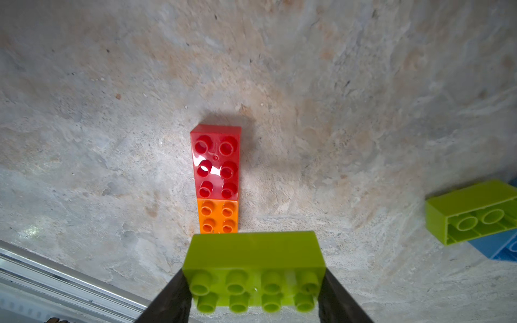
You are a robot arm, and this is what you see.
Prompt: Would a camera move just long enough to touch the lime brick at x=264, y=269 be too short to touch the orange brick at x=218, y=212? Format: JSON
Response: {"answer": "yes"}

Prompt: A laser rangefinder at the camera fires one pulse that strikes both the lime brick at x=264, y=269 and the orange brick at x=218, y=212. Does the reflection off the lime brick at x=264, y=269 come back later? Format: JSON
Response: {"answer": "no"}

